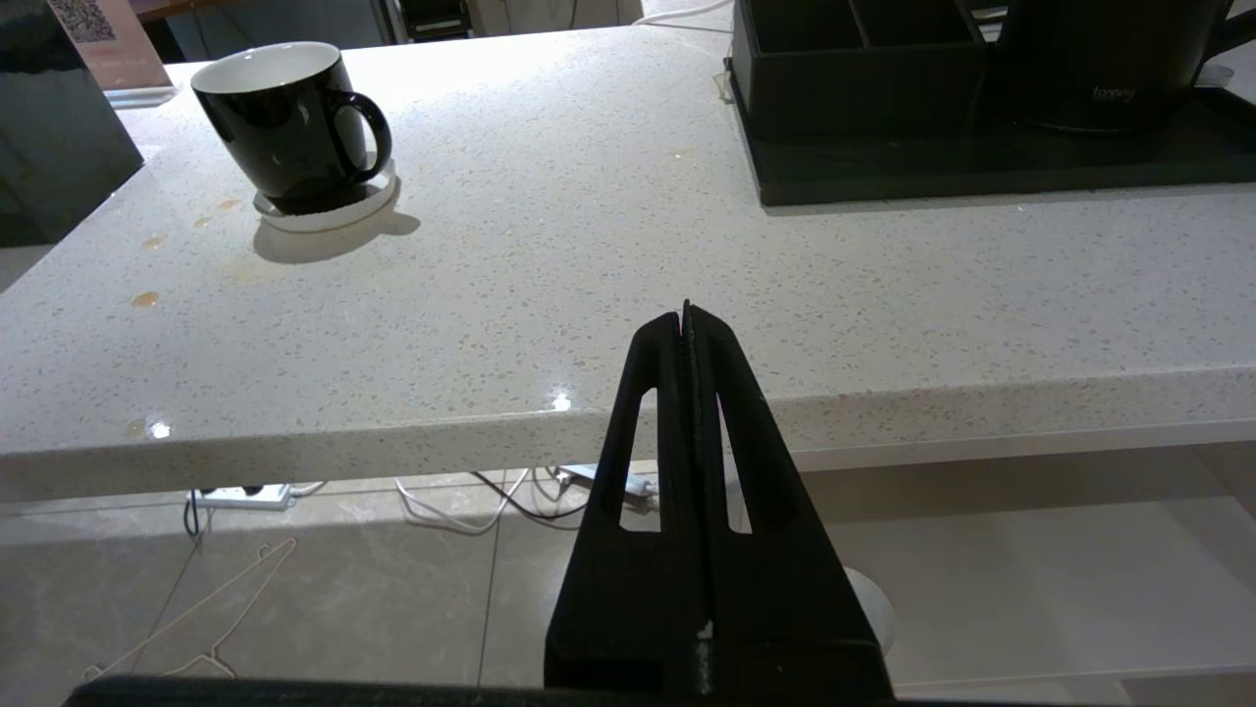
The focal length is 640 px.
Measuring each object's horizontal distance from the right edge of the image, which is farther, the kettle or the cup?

the cup

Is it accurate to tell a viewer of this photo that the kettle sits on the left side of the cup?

no

